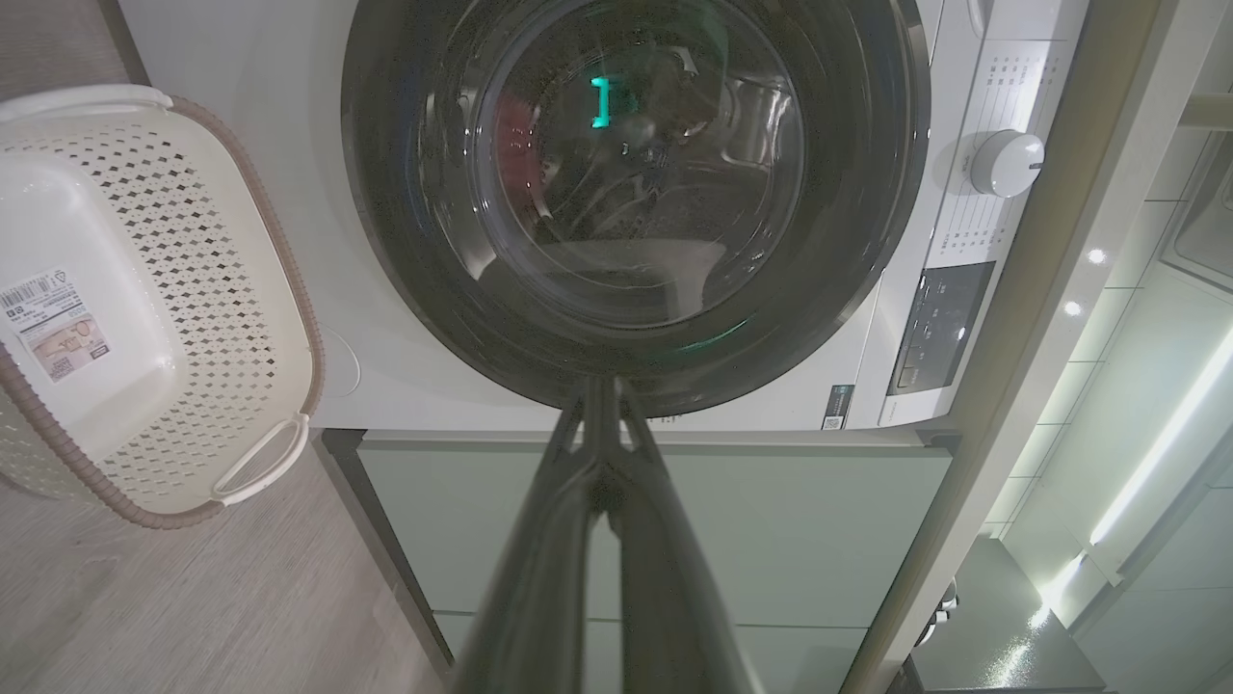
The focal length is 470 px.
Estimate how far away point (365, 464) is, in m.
0.655
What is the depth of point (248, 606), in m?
0.561
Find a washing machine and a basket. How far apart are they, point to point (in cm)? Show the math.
Washing machine: pixel (678, 194), depth ≈ 45.4 cm
Basket: pixel (160, 343), depth ≈ 45.2 cm
Offset across the image ≈ 52.9 cm
Depth offset = 45.4 − 45.2 = 0.2 cm
Straight-line distance = √(offset across the image² + depth offset²) = √(52.9² + 0.2²) = 52.9 cm
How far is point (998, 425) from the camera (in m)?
0.518
